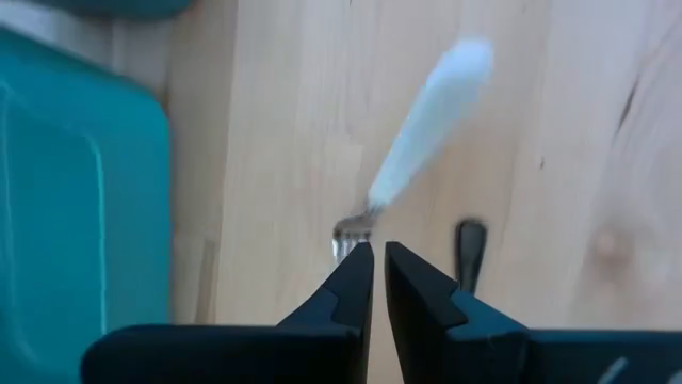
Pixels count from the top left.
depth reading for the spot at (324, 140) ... 223 mm
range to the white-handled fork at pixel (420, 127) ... 211 mm
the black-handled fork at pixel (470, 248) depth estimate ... 214 mm
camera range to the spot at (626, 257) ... 201 mm
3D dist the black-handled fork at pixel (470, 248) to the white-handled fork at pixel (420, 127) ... 81 mm
